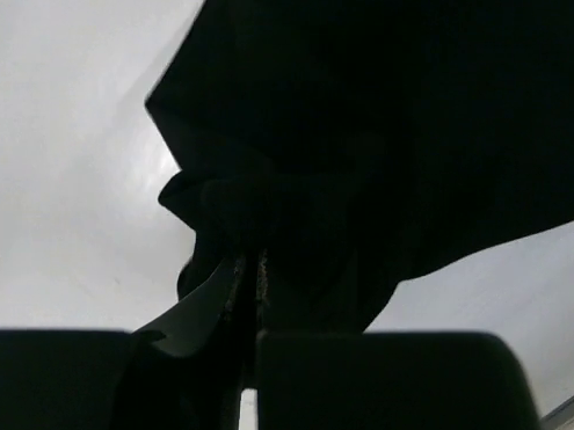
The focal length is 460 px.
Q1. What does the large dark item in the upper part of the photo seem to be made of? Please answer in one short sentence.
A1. It seems to be made of fabric.

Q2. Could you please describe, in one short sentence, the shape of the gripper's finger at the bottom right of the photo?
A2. It looks like a broad rectangular block with a rounded upper right corner.

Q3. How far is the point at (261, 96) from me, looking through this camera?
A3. The camera is 22 cm from the point at (261, 96).

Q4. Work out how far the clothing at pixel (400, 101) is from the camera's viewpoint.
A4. 23 cm from the camera.

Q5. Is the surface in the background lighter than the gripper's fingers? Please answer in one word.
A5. Yes

